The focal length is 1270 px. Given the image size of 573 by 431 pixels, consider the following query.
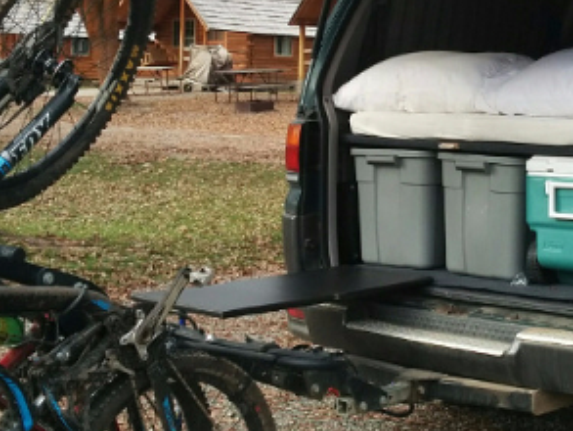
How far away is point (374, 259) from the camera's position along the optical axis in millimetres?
5412

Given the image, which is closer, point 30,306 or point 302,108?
point 30,306

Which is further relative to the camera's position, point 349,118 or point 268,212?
point 268,212

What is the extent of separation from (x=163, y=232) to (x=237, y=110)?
18.5 metres

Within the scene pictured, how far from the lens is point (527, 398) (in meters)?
4.39

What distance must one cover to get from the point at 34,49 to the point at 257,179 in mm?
11948

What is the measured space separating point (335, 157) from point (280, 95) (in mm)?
30070

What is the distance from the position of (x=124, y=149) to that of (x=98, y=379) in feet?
53.9

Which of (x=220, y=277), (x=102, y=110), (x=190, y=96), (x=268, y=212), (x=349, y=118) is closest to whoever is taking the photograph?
(x=102, y=110)

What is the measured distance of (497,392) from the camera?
4470 mm

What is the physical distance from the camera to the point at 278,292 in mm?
4757

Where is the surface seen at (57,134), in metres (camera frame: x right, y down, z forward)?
(-0.80, -0.29, 4.62)

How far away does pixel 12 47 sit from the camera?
4170 mm

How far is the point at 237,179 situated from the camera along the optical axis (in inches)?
637

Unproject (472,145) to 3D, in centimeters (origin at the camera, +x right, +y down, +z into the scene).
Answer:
(73, -27, 498)

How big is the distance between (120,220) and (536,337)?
8.16m

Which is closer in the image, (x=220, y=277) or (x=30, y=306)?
(x=30, y=306)

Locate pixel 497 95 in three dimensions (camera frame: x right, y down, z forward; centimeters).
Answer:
(83, -47, 495)

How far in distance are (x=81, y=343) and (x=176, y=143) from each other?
17785 mm

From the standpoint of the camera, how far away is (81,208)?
13108 millimetres

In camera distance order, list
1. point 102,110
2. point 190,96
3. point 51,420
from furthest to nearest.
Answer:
point 190,96 → point 102,110 → point 51,420

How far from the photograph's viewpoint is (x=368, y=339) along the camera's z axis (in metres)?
4.95

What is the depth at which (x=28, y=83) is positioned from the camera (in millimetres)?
4210
